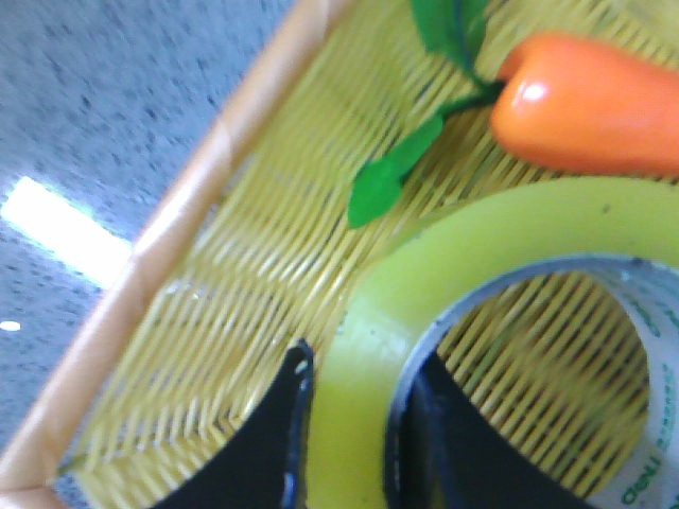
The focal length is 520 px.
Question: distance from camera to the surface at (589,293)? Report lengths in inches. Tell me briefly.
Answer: From where the picture was taken, the surface at (589,293) is about 7.9 in away.

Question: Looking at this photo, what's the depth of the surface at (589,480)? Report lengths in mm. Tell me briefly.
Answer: The z-distance from the camera to the surface at (589,480) is 199 mm.

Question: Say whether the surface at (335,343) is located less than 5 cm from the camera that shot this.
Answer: no

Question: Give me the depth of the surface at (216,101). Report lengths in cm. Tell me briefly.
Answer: Looking through the camera, the surface at (216,101) is about 20.8 cm away.

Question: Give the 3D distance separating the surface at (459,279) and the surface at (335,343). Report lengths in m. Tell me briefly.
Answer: Taking depth into account, the surface at (459,279) and the surface at (335,343) are 0.025 m apart.

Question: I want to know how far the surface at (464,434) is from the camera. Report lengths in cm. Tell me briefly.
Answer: From where the picture was taken, the surface at (464,434) is about 7.9 cm away.

